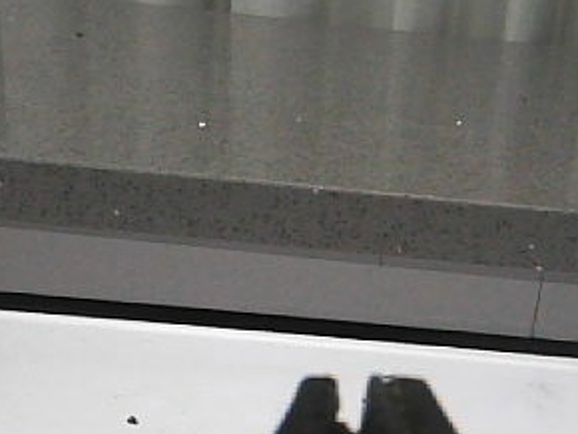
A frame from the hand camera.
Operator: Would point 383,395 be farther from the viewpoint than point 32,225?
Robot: no
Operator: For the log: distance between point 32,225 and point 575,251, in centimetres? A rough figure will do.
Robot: approximately 32 cm
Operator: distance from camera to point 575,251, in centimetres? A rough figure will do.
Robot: approximately 57 cm
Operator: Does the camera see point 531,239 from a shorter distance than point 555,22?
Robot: yes
